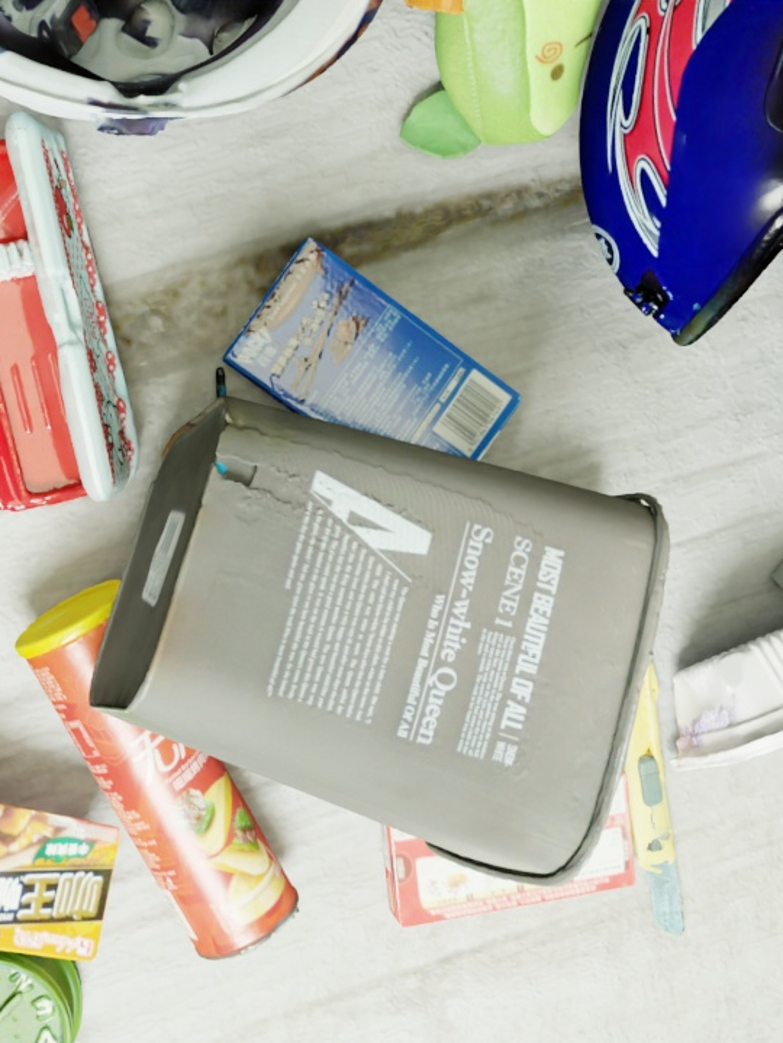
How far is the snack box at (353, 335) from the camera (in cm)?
76.9
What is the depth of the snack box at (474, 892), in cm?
81.5
